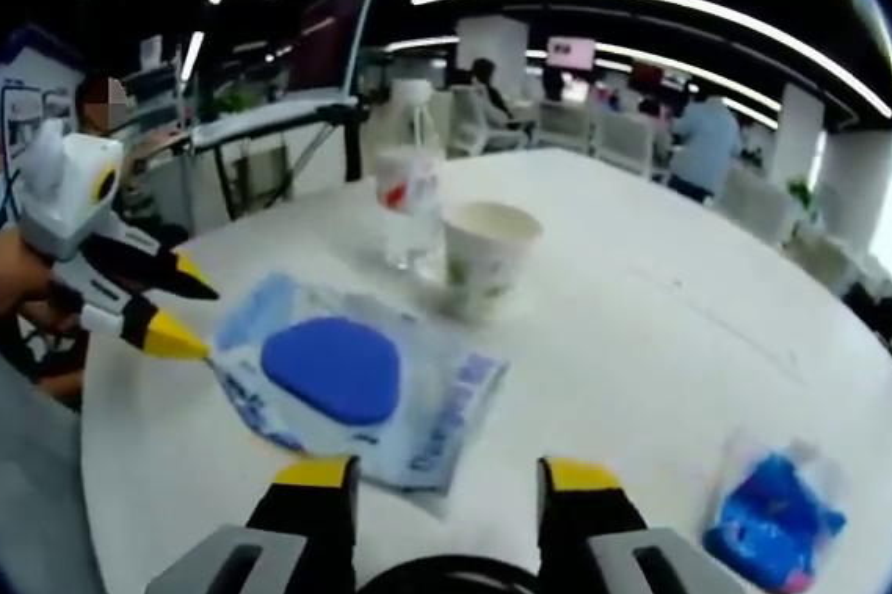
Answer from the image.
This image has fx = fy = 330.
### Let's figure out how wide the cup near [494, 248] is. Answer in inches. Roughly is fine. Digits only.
2

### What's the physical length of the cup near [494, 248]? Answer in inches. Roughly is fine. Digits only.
4

